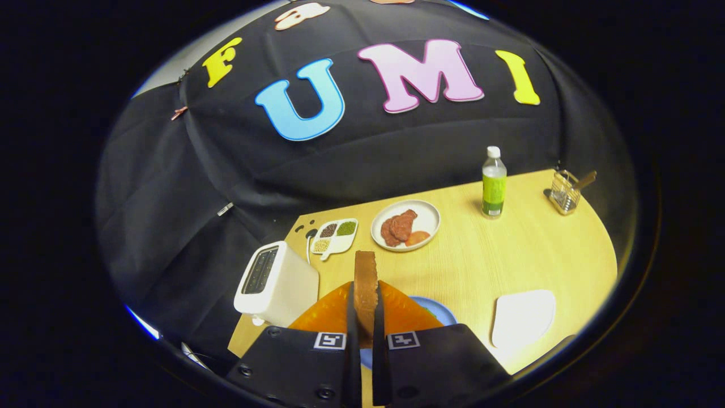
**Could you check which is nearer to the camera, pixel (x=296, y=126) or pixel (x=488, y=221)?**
pixel (x=488, y=221)

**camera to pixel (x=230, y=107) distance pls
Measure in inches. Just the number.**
20.1

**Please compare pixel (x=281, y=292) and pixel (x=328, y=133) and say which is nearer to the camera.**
pixel (x=281, y=292)

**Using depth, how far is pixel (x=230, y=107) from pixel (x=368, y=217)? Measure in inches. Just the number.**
32.6

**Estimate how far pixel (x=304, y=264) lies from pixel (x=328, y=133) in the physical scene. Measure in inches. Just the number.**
19.5

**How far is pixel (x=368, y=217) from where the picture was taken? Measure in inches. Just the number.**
25.6

